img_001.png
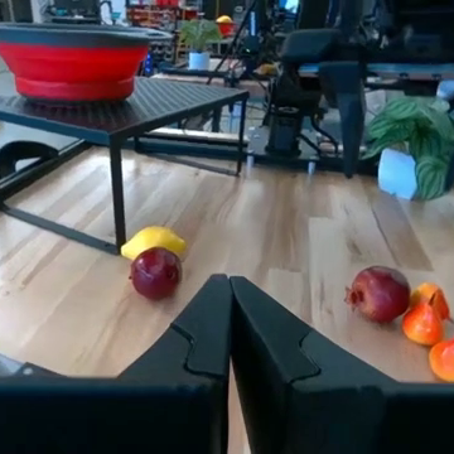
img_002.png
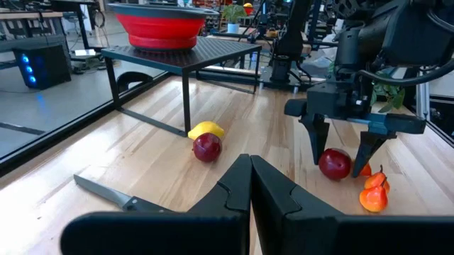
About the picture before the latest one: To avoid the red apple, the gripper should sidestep right.
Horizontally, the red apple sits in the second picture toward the right.
